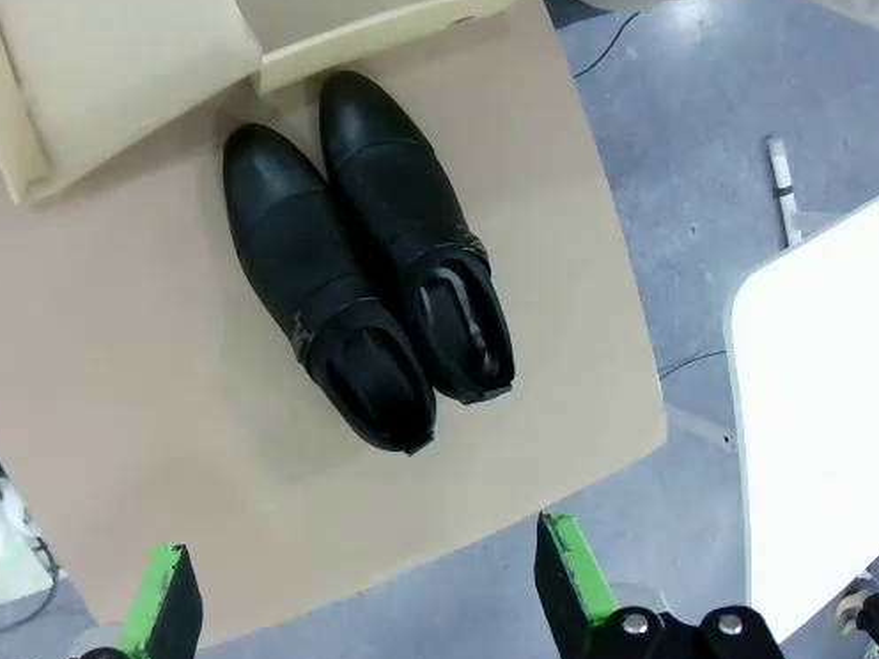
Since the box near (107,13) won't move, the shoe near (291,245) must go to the left in the image to meet it.
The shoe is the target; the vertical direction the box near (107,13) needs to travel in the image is down.
